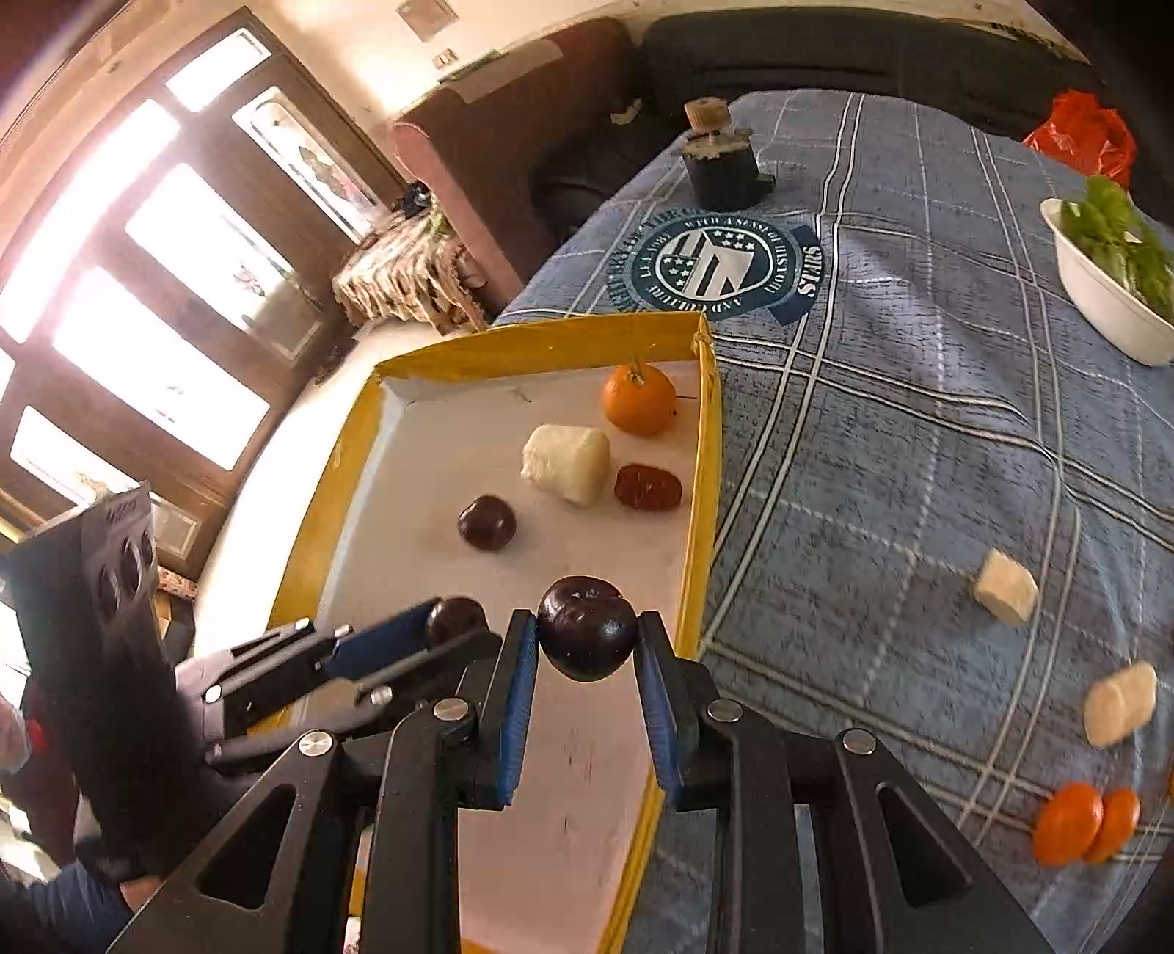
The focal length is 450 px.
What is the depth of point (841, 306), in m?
0.210
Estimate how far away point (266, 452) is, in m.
2.362
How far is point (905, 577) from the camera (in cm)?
14.8
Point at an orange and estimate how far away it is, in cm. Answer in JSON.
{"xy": [637, 395], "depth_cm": 20.7}
